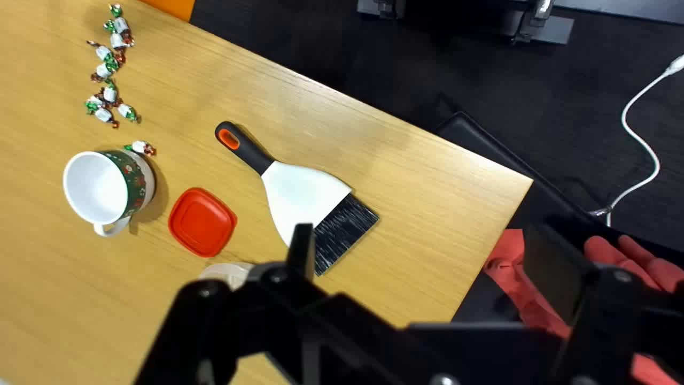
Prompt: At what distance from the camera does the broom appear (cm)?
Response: 64.9 centimeters

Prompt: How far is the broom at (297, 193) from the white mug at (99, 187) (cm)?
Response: 35.7 centimeters

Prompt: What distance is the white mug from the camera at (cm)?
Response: 69.1 centimeters

